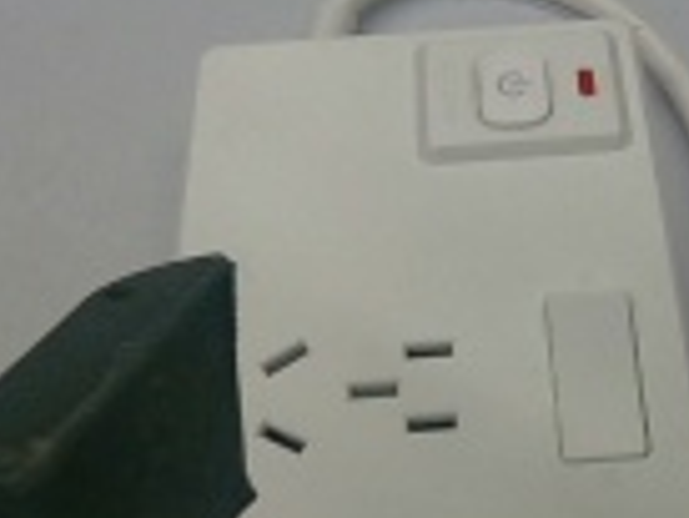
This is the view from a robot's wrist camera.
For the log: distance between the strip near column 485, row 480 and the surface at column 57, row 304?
0.099 m
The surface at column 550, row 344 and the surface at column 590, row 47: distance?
0.063 m
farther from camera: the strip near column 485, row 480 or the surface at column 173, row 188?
the surface at column 173, row 188
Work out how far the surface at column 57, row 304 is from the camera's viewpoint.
0.224 m
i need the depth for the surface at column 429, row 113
0.202 m
